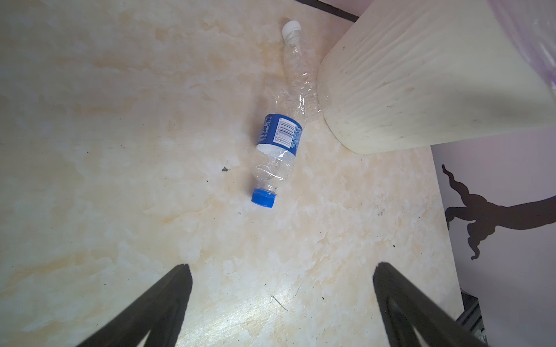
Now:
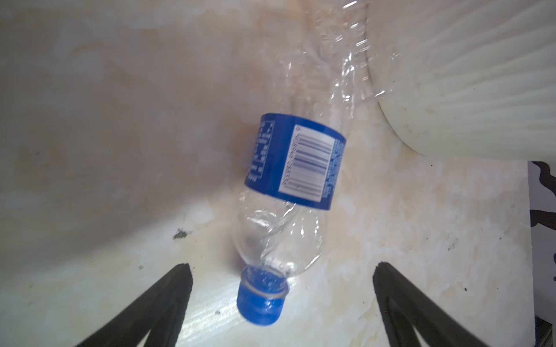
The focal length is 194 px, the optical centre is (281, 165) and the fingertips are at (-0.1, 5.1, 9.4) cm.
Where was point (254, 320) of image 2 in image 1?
[260, 203]
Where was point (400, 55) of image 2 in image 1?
[329, 97]
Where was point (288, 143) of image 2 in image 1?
[277, 124]
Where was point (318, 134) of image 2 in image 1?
[289, 122]
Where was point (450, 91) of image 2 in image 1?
[351, 112]
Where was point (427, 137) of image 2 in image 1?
[350, 138]
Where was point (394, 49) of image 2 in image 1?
[326, 94]
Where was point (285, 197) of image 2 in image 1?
[276, 144]
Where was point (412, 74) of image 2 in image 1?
[336, 105]
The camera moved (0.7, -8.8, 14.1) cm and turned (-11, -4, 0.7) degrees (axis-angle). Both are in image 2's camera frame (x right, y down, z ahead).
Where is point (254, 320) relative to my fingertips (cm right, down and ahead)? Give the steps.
In image 1: (260, 203)
Lens distortion: small
With the camera's turn undone = (260, 203) rotated by (11, 4, -0.7) degrees = (274, 165)
Disparity in y = 165 - 320 = -155 px
Pixels from centre = 165 - 165 = 0 px
Depth = (focal length * move down - pixels from centre * move ahead) / disparity = (194 * (-8.8) - 0 * 14.1) / (-155) = (-1707.2 - 0) / (-155) = -1707.2 / (-155) = 11.0 cm
Right of the camera ≈ -1.5 cm
Down from the camera ≈ 8.3 cm
From the fingertips = (right, down, depth) - fingertips = (-1.5, 8.3, 11.0) - (-0.1, 5.1, 9.4) = (-1.4, 3.2, 1.6) cm
If I closed now, would that point be between the fingertips? no
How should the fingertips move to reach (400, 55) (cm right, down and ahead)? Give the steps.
In image 1: (329, 97)
Lens distortion: small
With the camera's turn undone = (329, 97) rotated by (11, 4, -0.7) degrees = (348, 49)
Disparity in x = 348 - 400 = -52 px
Pixels from centre = 348 - 281 = 67 px
Depth = (focal length * move right - pixels from centre * move ahead) / disparity = (194 * 0.7 - 67 * 14.1) / (-52) = (135.8 - 944.7) / (-52) = -808.9 / (-52) = 15.6 cm
Right of the camera ≈ 9.6 cm
Down from the camera ≈ -8.2 cm
From the fingertips = (right, down, depth) - fingertips = (9.6, -8.2, 15.6) - (-0.1, 5.1, 9.4) = (9.7, -13.3, 6.2) cm
If I closed now, would that point be between the fingertips? no
